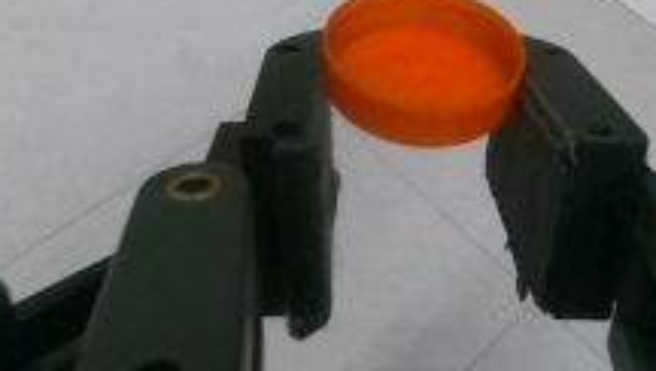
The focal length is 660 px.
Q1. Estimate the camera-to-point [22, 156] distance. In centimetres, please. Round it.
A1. 18cm

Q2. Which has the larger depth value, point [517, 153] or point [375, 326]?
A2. Point [375, 326]

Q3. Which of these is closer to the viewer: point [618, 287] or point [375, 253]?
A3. Point [618, 287]

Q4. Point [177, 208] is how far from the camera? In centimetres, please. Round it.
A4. 7cm

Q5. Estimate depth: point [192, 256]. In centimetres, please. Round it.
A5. 7cm

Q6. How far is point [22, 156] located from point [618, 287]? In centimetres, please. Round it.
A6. 16cm

